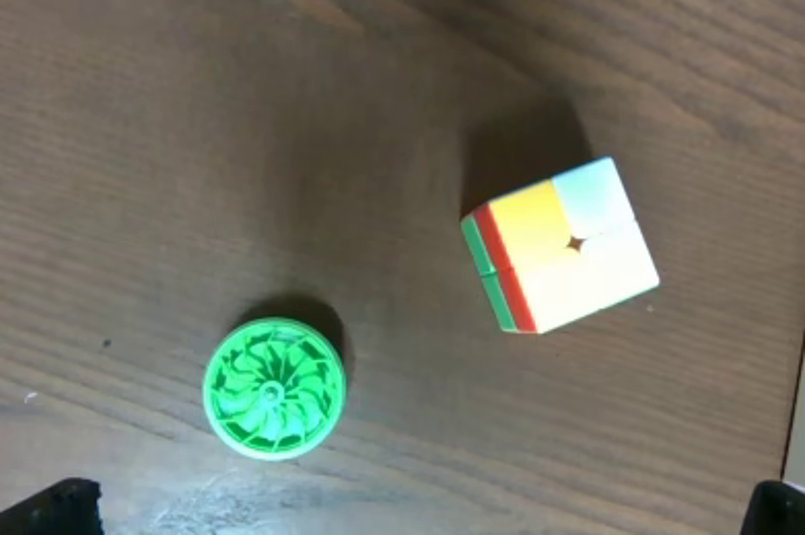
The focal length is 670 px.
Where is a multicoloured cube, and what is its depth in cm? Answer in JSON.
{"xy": [563, 243], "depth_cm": 23.2}
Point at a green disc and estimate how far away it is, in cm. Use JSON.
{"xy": [274, 387], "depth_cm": 24.1}
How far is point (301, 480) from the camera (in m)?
0.267
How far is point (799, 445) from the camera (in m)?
0.289
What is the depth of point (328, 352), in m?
0.245
